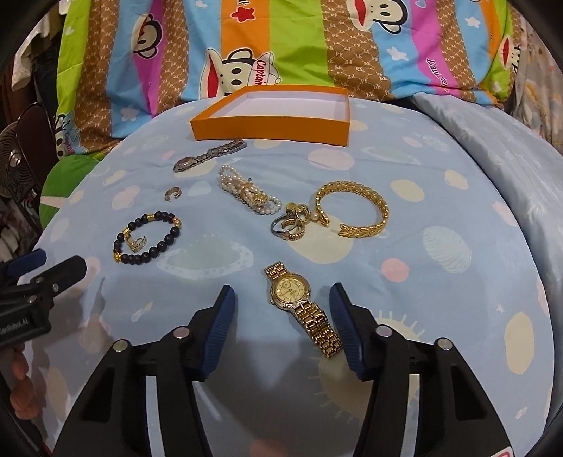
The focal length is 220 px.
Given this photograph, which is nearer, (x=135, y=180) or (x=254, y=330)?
(x=254, y=330)

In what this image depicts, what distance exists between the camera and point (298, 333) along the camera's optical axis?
11.0 centimetres

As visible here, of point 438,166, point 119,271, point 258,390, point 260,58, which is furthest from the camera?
point 260,58

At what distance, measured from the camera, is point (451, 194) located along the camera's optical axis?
17.6 cm

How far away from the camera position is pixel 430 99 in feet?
1.054

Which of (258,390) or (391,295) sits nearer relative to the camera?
(258,390)

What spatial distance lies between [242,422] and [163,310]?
0.275ft

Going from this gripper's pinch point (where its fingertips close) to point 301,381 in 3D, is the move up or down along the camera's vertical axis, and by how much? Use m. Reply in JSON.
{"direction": "down", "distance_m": 0.037}

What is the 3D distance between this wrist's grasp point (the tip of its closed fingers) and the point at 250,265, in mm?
30

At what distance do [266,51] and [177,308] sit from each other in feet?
1.940

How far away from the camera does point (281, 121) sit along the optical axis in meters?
0.227

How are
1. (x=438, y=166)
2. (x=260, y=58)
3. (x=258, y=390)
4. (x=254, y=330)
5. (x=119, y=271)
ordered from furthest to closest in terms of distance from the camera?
(x=260, y=58)
(x=438, y=166)
(x=119, y=271)
(x=254, y=330)
(x=258, y=390)

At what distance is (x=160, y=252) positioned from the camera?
0.494ft

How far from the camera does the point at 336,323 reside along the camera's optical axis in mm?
101

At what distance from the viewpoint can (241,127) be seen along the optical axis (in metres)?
0.245

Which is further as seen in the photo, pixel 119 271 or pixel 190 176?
pixel 190 176

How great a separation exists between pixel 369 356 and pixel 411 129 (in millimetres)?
347

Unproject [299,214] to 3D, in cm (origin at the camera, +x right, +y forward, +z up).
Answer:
(1.3, 16.5, 1.7)

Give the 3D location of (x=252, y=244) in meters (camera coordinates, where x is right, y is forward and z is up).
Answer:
(-0.021, 0.150, -0.005)

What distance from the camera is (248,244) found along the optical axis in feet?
0.493

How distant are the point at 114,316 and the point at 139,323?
0.027m

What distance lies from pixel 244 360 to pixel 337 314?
0.180ft

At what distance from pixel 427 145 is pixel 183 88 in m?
0.598

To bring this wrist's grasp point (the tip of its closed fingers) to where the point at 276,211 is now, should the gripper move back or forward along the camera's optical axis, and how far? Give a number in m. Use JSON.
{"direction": "forward", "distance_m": 0.040}

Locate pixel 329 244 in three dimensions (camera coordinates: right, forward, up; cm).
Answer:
(3.2, 14.6, -0.5)

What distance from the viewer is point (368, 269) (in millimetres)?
132

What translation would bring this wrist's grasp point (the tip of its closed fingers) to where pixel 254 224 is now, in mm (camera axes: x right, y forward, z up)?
(-22, 33, 45)
